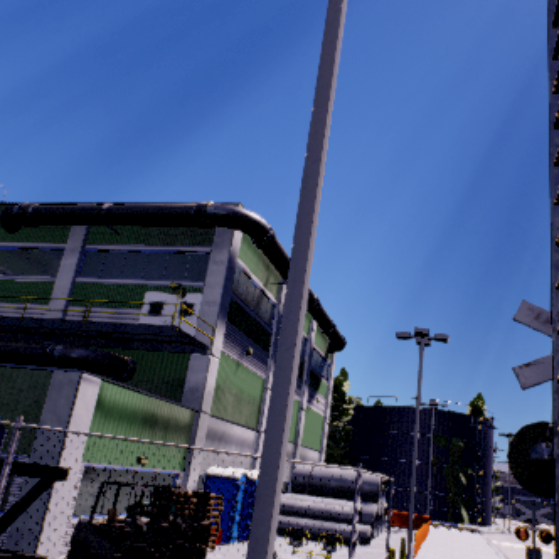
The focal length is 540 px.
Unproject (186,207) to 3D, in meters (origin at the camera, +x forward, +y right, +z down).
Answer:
(25.44, -4.17, -3.20)

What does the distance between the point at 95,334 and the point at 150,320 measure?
2.52 meters

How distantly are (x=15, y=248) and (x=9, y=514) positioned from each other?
18.2 metres

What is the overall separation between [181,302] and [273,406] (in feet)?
69.2

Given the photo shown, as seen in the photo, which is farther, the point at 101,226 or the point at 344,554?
the point at 101,226

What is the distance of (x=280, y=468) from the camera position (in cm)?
462

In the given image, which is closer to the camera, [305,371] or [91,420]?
[91,420]

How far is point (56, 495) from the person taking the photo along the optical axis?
15.0 m

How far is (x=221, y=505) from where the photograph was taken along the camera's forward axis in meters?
20.3

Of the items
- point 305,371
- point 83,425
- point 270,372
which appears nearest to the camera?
point 83,425

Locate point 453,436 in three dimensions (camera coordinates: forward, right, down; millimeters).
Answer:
(59692, 20230, 18283)

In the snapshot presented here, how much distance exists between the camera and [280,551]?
21.5m

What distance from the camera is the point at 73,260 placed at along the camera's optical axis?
27994mm

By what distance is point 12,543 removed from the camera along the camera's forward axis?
1458 cm

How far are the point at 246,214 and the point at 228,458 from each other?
11.9 metres

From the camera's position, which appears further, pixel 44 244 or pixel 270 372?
pixel 270 372

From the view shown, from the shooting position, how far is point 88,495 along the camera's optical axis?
55.1 ft

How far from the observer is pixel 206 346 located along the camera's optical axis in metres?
23.9

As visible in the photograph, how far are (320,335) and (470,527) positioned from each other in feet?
86.0

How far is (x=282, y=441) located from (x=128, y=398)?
14.9 meters

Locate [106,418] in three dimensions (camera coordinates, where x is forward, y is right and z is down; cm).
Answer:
(1739, -537, 445)

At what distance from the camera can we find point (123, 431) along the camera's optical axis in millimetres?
18246

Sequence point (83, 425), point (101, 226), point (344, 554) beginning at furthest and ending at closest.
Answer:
point (101, 226), point (344, 554), point (83, 425)
